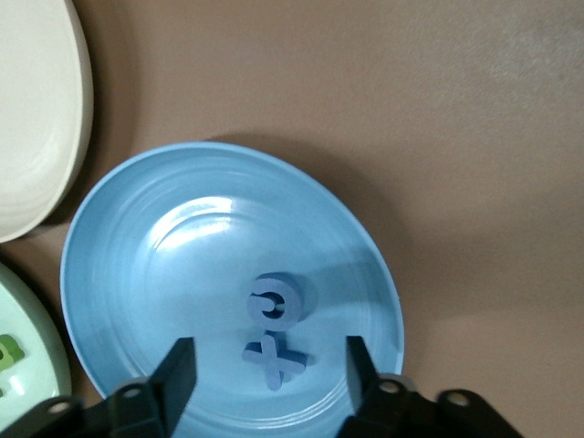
Question: Aligning with the blue plate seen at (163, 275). Lateral correction? Vertical correction?
Answer: Approximately 69 mm left and 20 mm up.

Question: How far is the blue plate from where the picture was taken?
Answer: Depth: 217 mm.

Question: Estimate the vertical offset, in the gripper's frame, from the end-effector axis to the round letter.
Answer: About 13 mm up.

Question: Given the gripper's current pointing direction, how far ahead of the fingertips is the round letter?
Answer: 31 mm more.

